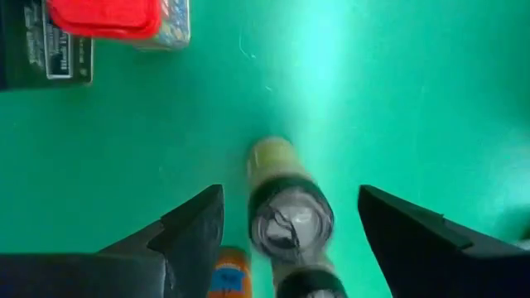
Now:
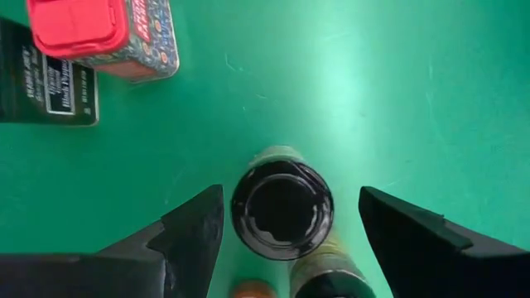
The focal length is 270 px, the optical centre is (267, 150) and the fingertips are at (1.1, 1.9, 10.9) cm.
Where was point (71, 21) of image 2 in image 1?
[99, 3]
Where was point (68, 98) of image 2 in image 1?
[66, 58]
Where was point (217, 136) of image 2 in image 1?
[217, 120]
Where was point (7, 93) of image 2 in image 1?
[10, 60]
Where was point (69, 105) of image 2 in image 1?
[67, 67]
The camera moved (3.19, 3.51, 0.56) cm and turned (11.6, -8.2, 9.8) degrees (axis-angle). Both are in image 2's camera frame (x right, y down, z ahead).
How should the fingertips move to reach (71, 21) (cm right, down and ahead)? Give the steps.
Match in image 1: (99, 3)
Lens distortion: small
With the camera's turn undone = (99, 3) rotated by (-11.6, 8.2, -9.8) degrees = (143, 98)
Shift in y = 98 - 21 = 77 px
Pixels from centre = 98 - 150 = -52 px
Depth = (focal length · move down - pixels from centre · move ahead) / shift = (270 · 3.51 - (-52) · 0.56) / 77 = (947.7 - (-29.12)) / 77 = 976.82 / 77 = 12.7 cm
Right of the camera ≈ -9.3 cm
Down from the camera ≈ -6.2 cm
Offset = (right, down, depth) - fingertips = (-9.3, -6.2, 12.7) - (1.1, 1.9, 10.9) = (-10.4, -8.1, 1.8) cm
Would closing now pinch that exact spot? no
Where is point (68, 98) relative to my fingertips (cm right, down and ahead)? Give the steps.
Match in image 1: (66, 58)
Lens distortion: small
With the camera's turn undone = (66, 58) rotated by (-11.6, 8.2, -9.8) degrees = (119, 149)
Shift in x = 119 - 68 = 51 px
Pixels from centre = 119 - 267 = -148 px
Depth = (focal length · move right - pixels from centre · move ahead) / shift = (270 · 3.19 - (-148) · 0.56) / 51 = (861.3 - (-82.88)) / 51 = 944.18 / 51 = 18.5 cm
Right of the camera ≈ -13.8 cm
Down from the camera ≈ -3.7 cm
Offset = (right, down, depth) - fingertips = (-13.8, -3.7, 18.5) - (1.1, 1.9, 10.9) = (-14.9, -5.6, 7.6) cm
Would closing now pinch that exact spot? no
